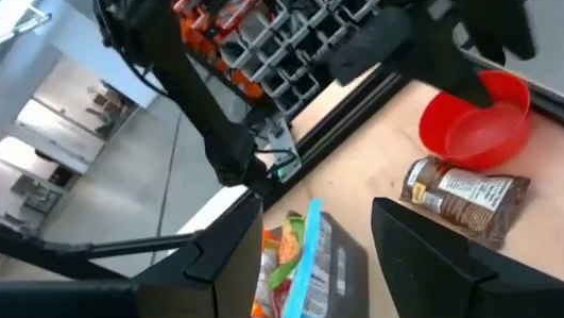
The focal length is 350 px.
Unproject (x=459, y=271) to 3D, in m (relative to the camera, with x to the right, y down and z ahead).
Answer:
(0.032, 0.020, 0.062)

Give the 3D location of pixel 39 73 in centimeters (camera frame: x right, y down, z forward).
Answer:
(-323.9, -113.7, 453.0)

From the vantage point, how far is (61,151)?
4.77m

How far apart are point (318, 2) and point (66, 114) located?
425.2 centimetres

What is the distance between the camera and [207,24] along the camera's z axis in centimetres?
208.5

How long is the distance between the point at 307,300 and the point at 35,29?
216.87 inches

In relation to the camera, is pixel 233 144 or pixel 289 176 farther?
pixel 289 176

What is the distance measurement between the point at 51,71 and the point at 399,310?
18.478ft

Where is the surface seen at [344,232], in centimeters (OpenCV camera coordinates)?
(7.4, 8.7, 41.0)

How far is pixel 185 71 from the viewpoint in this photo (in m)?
0.44

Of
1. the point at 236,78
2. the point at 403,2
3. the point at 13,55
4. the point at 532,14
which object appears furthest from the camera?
the point at 13,55

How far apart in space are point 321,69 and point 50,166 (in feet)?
14.35

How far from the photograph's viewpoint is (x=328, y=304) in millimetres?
337

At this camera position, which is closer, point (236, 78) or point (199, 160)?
point (236, 78)

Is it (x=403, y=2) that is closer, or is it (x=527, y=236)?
(x=403, y=2)

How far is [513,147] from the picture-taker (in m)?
0.35

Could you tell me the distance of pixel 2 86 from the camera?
14.268 feet

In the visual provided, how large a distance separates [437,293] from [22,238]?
0.72 metres

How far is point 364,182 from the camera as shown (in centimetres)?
51.0

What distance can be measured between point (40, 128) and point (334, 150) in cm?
529.9

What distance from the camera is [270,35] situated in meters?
2.06

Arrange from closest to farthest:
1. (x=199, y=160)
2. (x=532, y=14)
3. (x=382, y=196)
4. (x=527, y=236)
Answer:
1. (x=527, y=236)
2. (x=382, y=196)
3. (x=532, y=14)
4. (x=199, y=160)

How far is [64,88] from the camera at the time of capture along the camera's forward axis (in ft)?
15.42
